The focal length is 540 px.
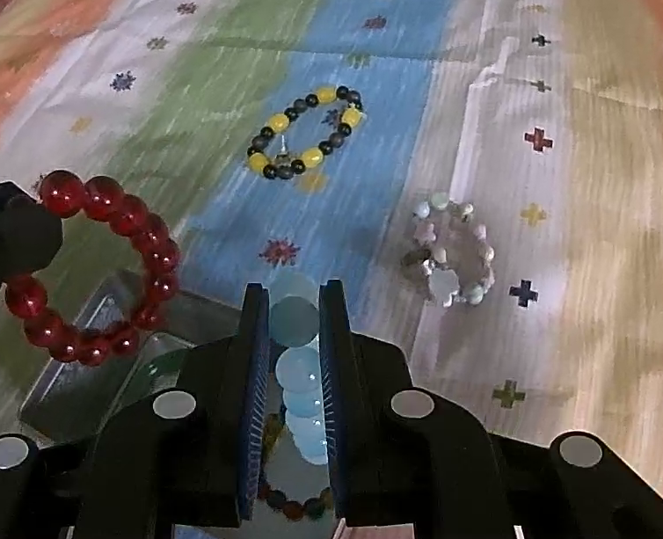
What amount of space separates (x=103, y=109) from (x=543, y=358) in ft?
1.181

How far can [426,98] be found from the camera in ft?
1.200

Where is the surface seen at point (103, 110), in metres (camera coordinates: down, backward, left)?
(-0.122, -0.389, 0.182)

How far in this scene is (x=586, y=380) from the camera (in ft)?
0.840

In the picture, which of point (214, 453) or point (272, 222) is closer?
point (214, 453)

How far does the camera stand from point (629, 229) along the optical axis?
30.1 cm

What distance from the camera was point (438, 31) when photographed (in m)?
0.404

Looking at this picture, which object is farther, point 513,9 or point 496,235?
point 513,9

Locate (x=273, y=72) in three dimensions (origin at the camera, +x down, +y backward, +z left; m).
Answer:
(-0.152, -0.399, 0.044)

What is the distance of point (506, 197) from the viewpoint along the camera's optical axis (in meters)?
0.317

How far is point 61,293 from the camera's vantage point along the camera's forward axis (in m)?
0.300

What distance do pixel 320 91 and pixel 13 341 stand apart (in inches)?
10.77

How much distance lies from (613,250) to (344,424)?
0.893 feet

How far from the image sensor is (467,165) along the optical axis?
33.2cm

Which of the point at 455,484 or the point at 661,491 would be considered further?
the point at 661,491

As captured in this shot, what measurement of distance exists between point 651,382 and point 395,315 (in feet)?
0.486

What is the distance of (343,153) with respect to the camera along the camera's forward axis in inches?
13.78
